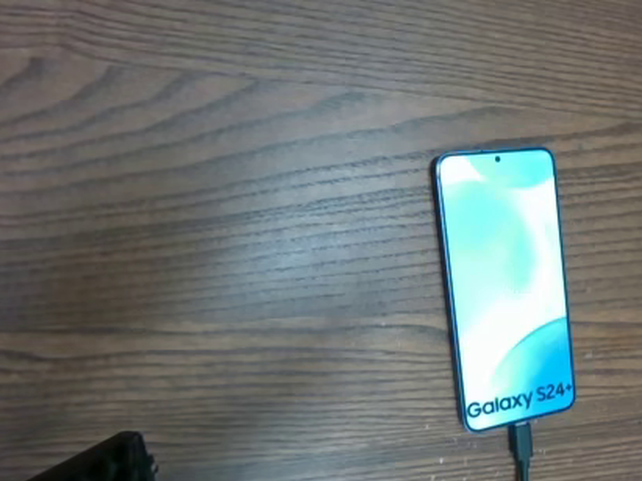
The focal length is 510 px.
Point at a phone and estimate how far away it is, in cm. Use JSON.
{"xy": [497, 197], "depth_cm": 28.2}
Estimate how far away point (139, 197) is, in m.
0.236
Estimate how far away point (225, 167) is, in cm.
24.7
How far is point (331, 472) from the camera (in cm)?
27.1
